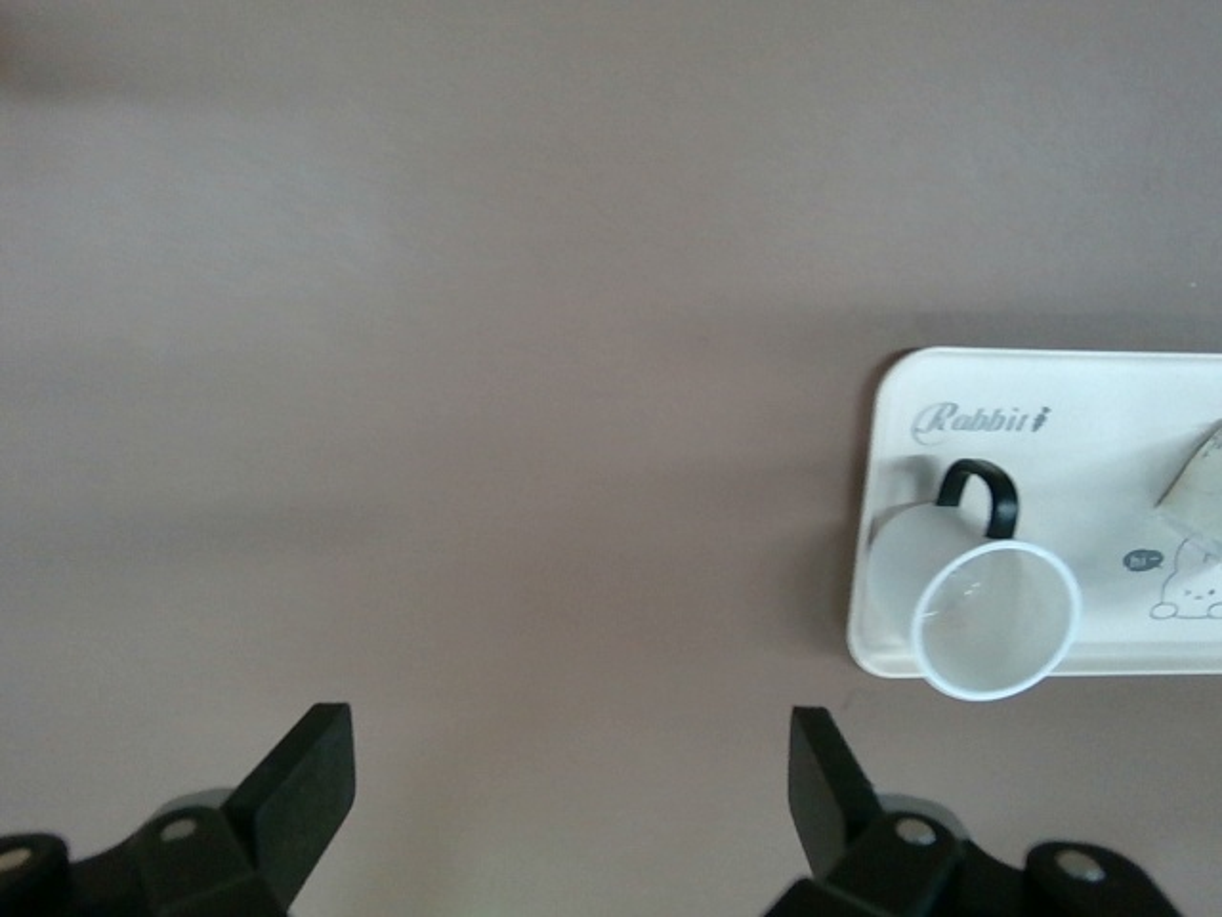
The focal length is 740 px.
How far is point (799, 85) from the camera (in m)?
0.406
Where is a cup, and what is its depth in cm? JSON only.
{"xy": [986, 606], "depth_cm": 47.4}
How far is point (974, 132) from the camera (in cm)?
41.8
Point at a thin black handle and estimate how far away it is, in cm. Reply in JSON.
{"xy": [1003, 516], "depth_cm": 40.0}
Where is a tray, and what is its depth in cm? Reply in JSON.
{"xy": [1093, 430], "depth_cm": 46.7}
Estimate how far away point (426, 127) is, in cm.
40.1
